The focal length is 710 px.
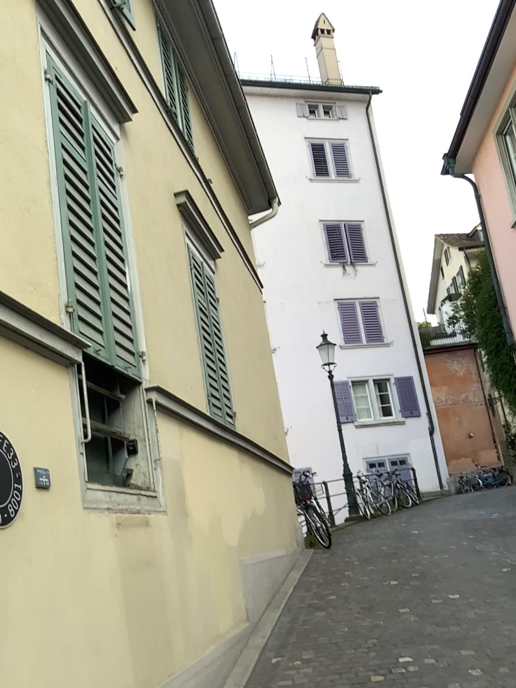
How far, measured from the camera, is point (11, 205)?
3.01 m

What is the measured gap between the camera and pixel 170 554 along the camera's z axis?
162 inches

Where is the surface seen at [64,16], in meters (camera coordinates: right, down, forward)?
(-1.10, -1.86, 4.11)

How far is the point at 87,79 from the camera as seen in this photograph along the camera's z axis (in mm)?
4379

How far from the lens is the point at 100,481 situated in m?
3.67

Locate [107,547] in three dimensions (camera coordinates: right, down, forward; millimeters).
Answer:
(-690, 934, 3227)

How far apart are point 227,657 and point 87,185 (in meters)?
3.17

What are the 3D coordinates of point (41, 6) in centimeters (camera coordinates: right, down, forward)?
(-113, -177, 379)

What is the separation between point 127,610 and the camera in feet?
10.7

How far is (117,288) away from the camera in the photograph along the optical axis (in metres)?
4.27

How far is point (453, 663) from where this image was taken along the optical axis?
4.45 metres

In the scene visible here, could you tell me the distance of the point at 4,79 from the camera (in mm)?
3185

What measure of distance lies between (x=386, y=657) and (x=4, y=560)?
10.6 feet

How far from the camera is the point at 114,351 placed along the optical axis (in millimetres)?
4045
